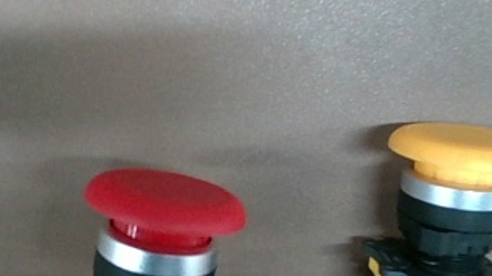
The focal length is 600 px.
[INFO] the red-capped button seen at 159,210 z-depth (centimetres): 13.8
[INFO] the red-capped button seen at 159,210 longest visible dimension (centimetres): 3.8
